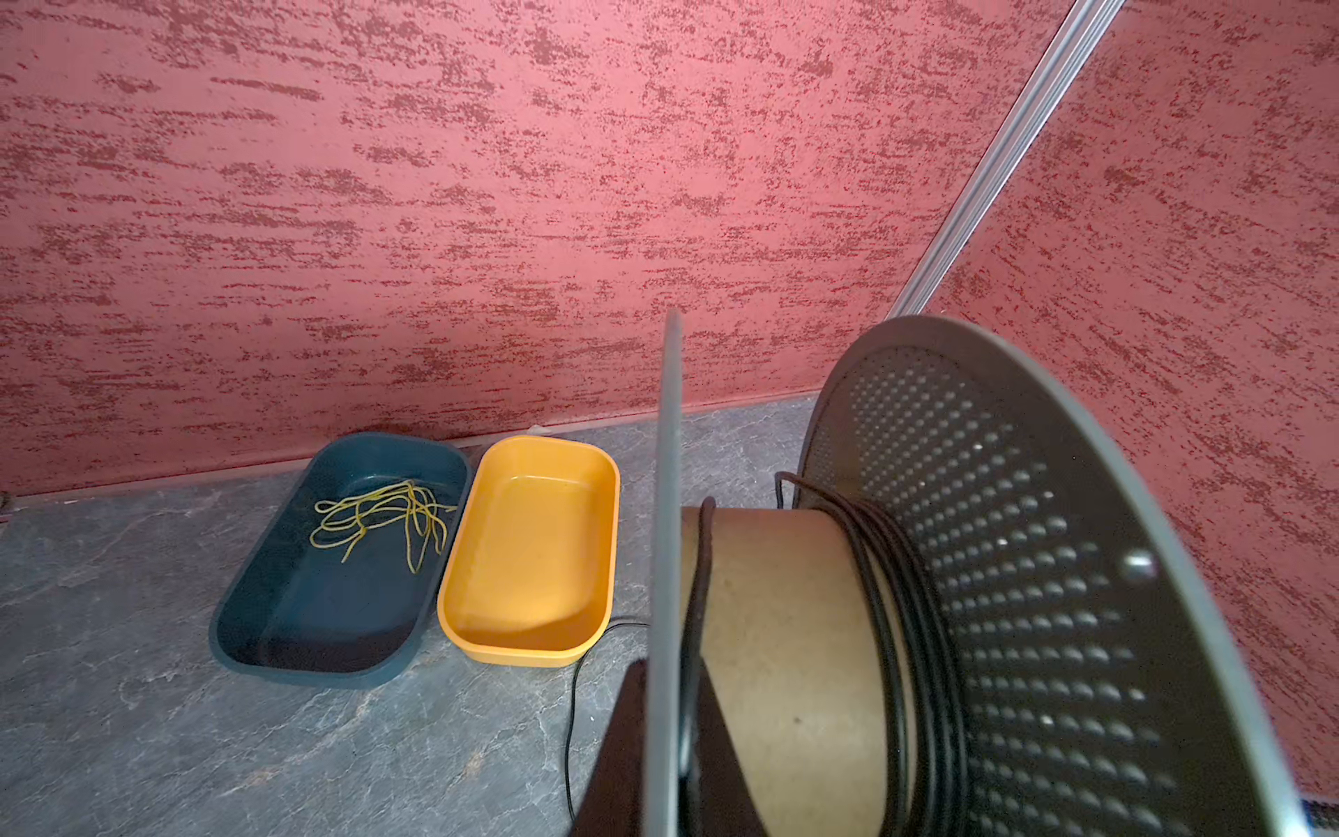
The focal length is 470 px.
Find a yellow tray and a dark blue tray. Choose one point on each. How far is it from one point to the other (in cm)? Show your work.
Yellow tray: at (527, 585), depth ≈ 53.0 cm
Dark blue tray: at (318, 620), depth ≈ 46.0 cm
Difference across the image ≈ 18.5 cm
Depth difference = 53.0 − 46.0 = 7.0 cm
Straight-line distance = √(difference across the image² + depth difference²) = √(18.5² + 7.0²) = 19.8 cm
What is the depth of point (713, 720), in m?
0.08
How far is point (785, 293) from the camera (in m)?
0.71
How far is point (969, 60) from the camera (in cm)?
55.6
